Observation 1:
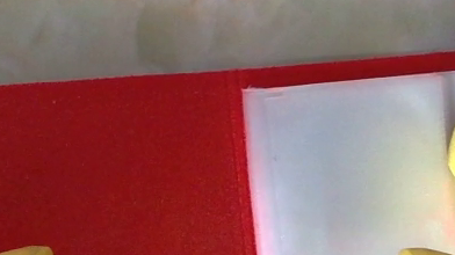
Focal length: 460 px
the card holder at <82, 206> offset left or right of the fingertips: Left by 1.4 in.
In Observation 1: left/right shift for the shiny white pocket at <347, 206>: Right by 1.4 in.
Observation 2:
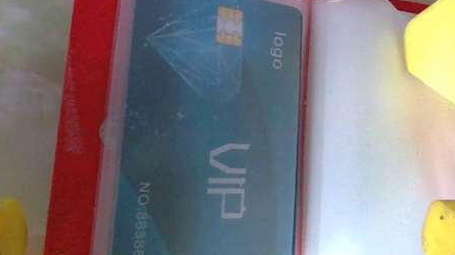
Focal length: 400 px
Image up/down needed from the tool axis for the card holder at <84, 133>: Up.
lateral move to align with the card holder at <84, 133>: Left by 1.3 in.
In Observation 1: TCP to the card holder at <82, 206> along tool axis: 0.6 in.
